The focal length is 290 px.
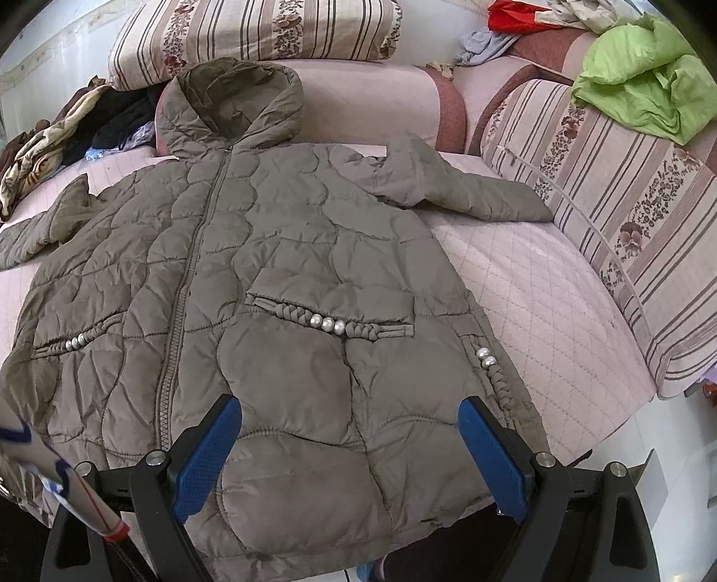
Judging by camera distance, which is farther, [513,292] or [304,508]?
[513,292]

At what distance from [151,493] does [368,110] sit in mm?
753

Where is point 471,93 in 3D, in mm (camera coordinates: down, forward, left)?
(-592, 667, -334)

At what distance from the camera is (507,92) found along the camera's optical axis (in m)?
0.583

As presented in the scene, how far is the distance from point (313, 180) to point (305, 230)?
0.484 feet

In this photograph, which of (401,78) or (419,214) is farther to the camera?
(401,78)

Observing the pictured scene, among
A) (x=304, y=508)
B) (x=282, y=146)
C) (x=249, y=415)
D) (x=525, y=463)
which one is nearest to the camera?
(x=525, y=463)

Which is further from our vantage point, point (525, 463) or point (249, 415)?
point (249, 415)

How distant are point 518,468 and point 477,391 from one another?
0.126 m

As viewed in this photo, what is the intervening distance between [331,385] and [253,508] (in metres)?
0.096

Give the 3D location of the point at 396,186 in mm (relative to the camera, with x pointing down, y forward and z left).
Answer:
(-144, 380, -52)

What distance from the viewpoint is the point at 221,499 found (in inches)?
4.67

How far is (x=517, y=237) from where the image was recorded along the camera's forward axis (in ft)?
1.447

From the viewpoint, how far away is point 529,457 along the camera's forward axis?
0.064 m

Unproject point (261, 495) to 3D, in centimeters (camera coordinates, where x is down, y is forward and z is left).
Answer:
(11.1, 12.3, 5.3)

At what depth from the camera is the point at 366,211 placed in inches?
13.99

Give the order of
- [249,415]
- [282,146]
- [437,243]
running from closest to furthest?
[249,415] < [437,243] < [282,146]

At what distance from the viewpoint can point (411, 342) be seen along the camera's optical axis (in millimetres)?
216

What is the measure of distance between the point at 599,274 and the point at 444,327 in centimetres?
41.6

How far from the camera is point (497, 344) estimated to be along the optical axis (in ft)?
0.734

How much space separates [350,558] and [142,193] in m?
0.521

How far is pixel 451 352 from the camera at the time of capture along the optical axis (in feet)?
0.669

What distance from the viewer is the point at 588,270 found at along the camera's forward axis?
408 mm
